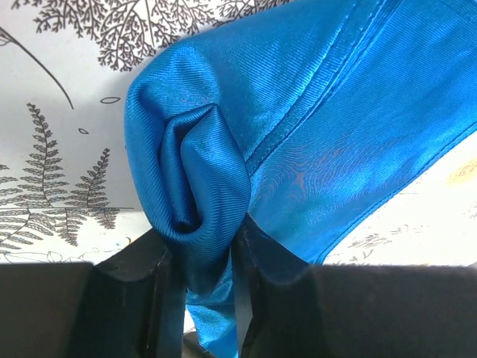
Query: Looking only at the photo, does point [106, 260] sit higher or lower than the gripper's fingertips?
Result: lower
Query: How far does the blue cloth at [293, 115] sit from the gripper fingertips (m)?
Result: 0.059
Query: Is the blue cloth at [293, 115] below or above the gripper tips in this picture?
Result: above
